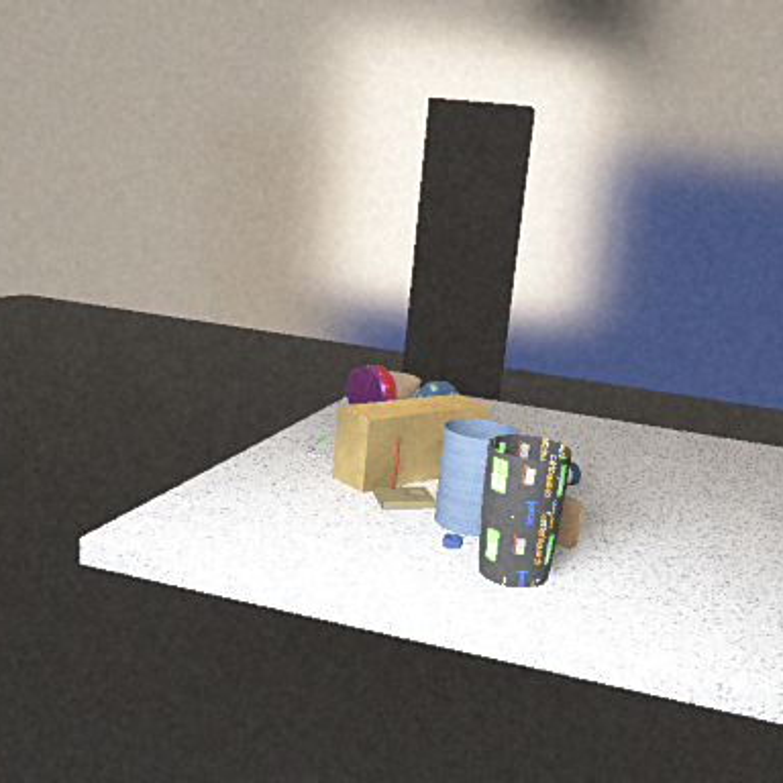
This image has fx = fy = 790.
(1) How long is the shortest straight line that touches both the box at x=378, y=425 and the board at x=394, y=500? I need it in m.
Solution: 0.008
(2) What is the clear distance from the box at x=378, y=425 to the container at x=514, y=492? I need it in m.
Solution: 0.203
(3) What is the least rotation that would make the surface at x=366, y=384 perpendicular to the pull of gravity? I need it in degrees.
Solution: 89
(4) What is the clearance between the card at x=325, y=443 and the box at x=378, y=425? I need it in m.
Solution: 0.077
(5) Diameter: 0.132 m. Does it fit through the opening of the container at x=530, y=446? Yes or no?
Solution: no
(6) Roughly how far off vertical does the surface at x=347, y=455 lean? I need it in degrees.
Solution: 0
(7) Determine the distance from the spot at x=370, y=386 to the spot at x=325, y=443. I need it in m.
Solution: 0.168
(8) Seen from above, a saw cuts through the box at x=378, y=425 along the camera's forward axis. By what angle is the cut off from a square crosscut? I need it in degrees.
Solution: 38
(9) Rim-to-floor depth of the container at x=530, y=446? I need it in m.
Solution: 0.121
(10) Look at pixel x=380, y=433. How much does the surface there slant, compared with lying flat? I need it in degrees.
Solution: 90
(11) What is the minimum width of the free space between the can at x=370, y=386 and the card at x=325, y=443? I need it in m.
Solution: 0.124
